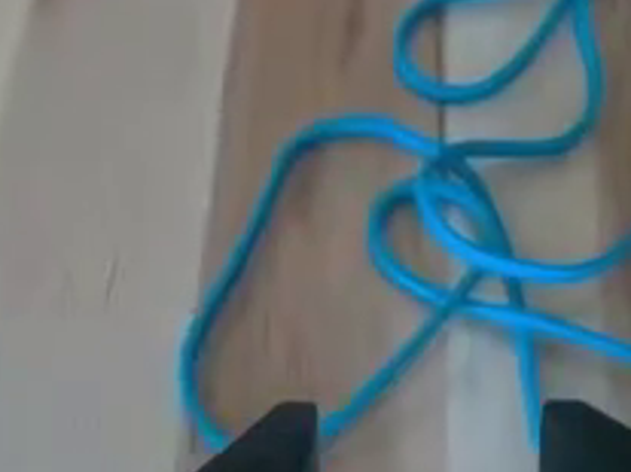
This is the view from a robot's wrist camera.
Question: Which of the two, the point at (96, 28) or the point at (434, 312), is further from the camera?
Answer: point at (96, 28)

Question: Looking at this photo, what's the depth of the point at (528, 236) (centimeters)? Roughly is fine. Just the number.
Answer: 18

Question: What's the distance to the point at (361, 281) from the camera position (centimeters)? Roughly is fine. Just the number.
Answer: 17

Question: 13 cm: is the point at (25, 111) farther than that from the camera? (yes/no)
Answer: Yes.

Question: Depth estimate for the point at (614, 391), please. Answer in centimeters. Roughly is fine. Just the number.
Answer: 16

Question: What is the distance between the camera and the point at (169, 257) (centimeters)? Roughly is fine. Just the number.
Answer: 18

